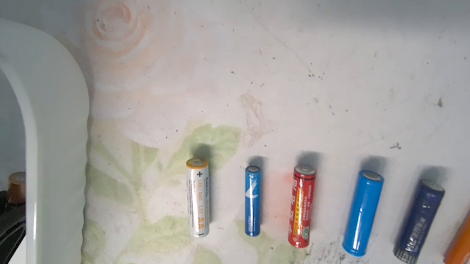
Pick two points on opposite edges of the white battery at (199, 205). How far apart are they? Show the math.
Actual span ≈ 5.1 cm
Endpoints: (197, 156), (201, 236)
Apparent span = √((201 - 197)² + (236 - 156)²) = 80 px
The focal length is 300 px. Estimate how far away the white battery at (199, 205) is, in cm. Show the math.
Distance = focal length · actual span / apparent span = 300 · 5.1 / 80 = 19.1 cm
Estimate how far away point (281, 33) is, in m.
0.176
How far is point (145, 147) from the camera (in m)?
0.205
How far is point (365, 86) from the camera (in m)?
0.176
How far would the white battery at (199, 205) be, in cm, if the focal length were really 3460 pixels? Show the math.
Distance = focal length · actual span / apparent span = 3460 · 5.1 / 80 = 220.6 cm
